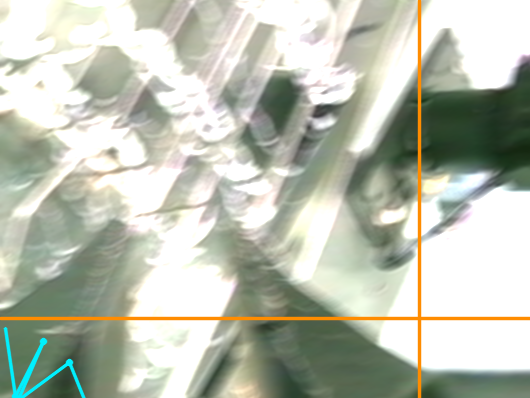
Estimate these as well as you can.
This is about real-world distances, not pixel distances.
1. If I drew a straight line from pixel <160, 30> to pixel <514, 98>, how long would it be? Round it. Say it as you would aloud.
twenty-five centimetres
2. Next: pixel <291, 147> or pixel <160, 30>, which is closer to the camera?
pixel <160, 30>
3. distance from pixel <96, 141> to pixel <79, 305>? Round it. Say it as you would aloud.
twenty-six centimetres
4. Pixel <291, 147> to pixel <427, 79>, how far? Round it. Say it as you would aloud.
seventeen centimetres
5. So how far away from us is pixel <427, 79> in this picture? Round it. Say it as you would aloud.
fifty-seven centimetres
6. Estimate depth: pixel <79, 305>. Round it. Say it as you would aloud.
ten centimetres
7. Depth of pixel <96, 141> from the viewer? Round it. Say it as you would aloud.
thirty-five centimetres
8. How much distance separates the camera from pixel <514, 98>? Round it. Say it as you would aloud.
forty-nine centimetres
